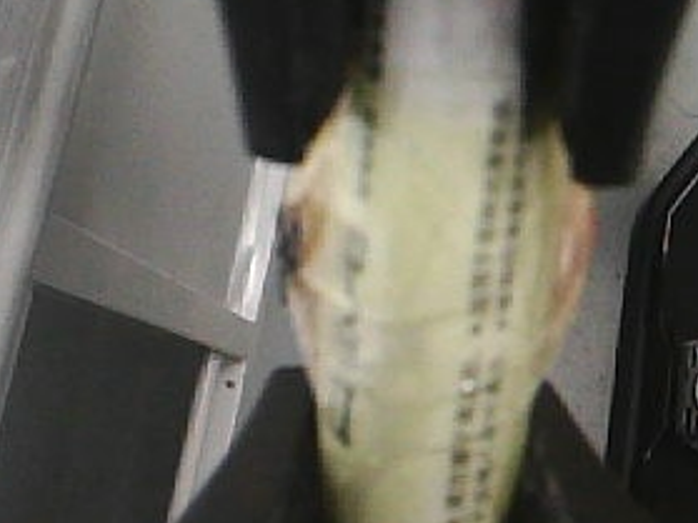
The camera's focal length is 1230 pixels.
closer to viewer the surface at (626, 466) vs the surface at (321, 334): the surface at (321, 334)
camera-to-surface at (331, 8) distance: 0.075 meters
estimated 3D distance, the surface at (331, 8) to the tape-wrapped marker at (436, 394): 0.032 meters
